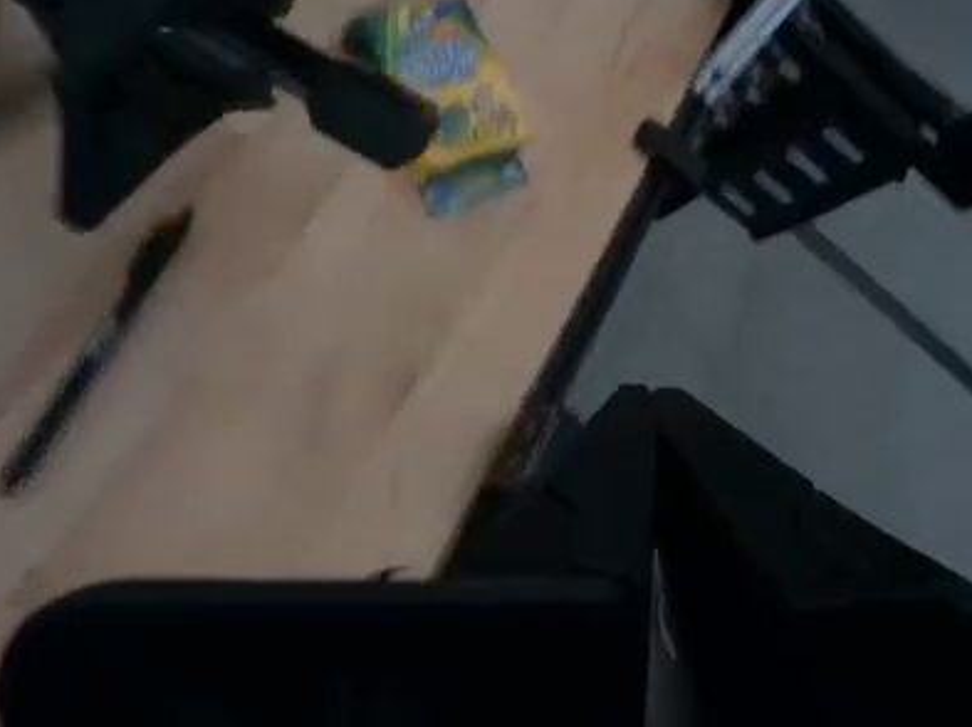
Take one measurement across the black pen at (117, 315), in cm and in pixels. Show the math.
True span ≈ 14.1 cm
Edges: (7, 494), (181, 213)
Span in pixels = √((181 − 7)² + (494 − 213)²) = 331 px
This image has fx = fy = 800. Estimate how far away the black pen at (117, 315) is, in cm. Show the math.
Depth = focal length × true span / span in pixels = 800 × 14.1 / 331 = 34.1 cm
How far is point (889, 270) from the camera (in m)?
2.064
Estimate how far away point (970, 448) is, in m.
2.018
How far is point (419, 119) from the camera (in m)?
0.252
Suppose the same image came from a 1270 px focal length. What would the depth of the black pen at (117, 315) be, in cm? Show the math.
Depth = focal length × true span / span in pixels = 1270 × 14.1 / 331 = 54.1 cm
